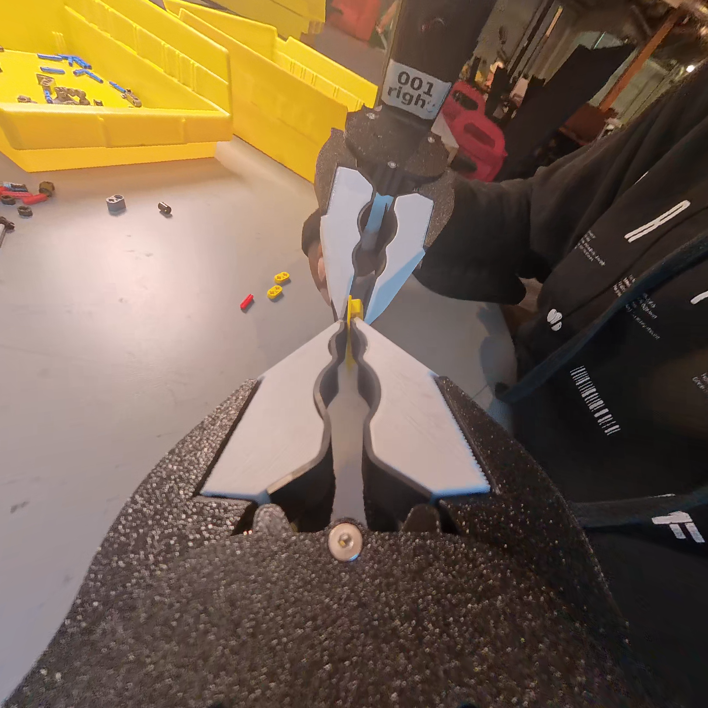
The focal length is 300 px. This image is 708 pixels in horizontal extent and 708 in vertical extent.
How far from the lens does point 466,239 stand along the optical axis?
354mm

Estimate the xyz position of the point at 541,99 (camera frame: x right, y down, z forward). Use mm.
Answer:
(628, -854, 998)

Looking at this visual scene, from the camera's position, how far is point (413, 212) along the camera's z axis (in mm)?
186

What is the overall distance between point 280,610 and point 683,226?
0.31 meters

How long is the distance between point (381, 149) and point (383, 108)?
40mm

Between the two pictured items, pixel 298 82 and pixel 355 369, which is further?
pixel 298 82

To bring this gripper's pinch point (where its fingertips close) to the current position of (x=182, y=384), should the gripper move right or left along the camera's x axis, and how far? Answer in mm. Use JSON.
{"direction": "left", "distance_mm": 105}

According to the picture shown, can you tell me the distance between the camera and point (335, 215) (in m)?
0.17

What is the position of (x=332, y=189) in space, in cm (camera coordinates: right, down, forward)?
(-1.3, -9.8, 17.8)

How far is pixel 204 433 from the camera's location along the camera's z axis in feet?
0.25

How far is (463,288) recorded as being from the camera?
35.0 centimetres

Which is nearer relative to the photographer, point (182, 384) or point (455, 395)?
point (455, 395)

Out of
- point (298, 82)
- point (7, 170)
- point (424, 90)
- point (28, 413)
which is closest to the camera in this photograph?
point (28, 413)

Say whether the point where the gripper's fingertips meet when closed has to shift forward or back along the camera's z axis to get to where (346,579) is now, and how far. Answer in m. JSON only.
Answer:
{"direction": "back", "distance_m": 0.105}

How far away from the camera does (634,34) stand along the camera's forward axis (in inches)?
173.24

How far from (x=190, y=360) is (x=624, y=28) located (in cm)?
755.1

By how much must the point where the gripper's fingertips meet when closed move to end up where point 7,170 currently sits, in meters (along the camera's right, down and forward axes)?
(-0.282, -0.135, 0.089)

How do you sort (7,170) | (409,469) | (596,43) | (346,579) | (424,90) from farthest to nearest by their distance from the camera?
(596,43) > (7,170) > (424,90) > (409,469) > (346,579)

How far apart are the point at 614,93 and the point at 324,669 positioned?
736.8cm

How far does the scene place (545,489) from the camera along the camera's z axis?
0.213 ft

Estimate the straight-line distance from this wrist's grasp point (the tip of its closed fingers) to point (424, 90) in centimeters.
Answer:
16.0

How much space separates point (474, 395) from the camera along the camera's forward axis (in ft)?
0.86

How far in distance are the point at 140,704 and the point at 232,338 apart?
197 millimetres

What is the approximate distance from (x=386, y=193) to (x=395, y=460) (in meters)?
0.19

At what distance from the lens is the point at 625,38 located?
14.570 feet

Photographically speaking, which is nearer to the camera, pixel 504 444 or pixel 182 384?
pixel 504 444

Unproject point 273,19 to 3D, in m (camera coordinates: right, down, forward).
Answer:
(-0.192, -0.794, 0.705)
